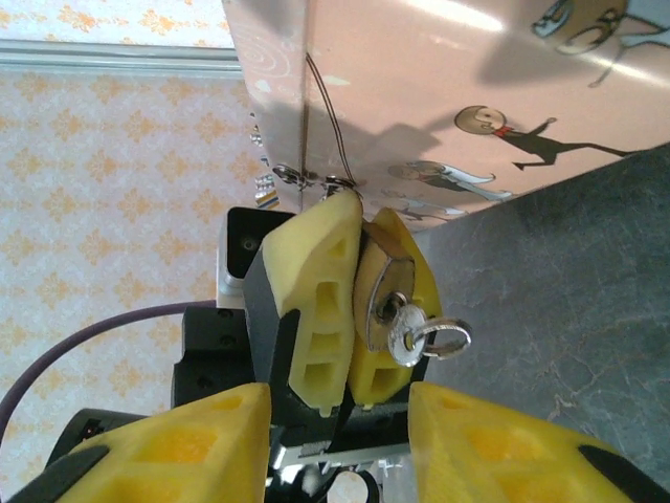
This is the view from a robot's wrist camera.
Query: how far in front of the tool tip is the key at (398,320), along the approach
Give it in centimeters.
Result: 2.2 centimeters
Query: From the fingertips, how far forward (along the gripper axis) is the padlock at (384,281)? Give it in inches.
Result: 1.0 inches
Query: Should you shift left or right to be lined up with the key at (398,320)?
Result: right
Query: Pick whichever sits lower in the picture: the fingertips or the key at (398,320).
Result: the fingertips
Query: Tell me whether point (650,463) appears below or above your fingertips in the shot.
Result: below
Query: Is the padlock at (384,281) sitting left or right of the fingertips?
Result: right
